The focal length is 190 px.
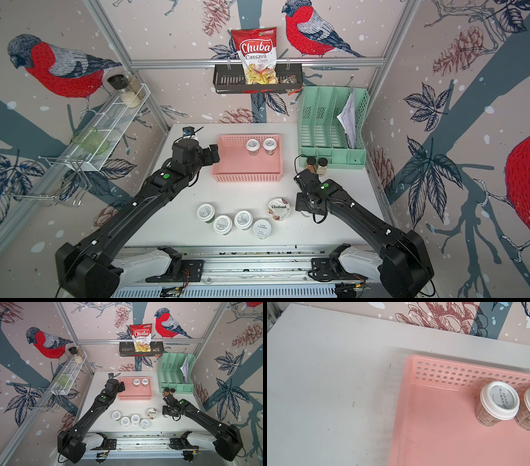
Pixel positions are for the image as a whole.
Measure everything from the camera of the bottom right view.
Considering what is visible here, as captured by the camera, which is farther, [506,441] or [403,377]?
[506,441]

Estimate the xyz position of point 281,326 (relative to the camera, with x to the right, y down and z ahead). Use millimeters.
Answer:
(-282, -135, 515)

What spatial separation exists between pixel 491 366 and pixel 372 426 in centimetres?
32.7

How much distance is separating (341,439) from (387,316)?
1.076 ft

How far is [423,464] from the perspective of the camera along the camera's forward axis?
1.154 ft

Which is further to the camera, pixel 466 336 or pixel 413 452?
pixel 466 336

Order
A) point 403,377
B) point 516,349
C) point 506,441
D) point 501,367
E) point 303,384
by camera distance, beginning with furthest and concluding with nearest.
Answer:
point 516,349
point 501,367
point 303,384
point 506,441
point 403,377

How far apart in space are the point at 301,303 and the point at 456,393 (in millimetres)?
473

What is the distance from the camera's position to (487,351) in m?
0.50

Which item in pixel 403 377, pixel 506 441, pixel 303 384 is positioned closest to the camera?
pixel 403 377

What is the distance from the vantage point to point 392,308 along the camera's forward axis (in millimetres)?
523

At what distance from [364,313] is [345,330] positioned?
0.07m

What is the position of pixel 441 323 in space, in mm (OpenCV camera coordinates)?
(125, -163, 531)

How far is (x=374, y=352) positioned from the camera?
0.48 metres

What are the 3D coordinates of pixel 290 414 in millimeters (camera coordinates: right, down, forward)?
(-196, 52, 398)

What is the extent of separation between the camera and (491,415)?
0.34 m

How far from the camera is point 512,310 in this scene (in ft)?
1.54

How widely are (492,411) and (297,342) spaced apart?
1.488 feet

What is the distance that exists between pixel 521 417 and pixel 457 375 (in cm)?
15.5

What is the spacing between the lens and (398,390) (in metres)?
0.43

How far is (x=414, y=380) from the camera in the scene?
42.8 cm

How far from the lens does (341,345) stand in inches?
19.34
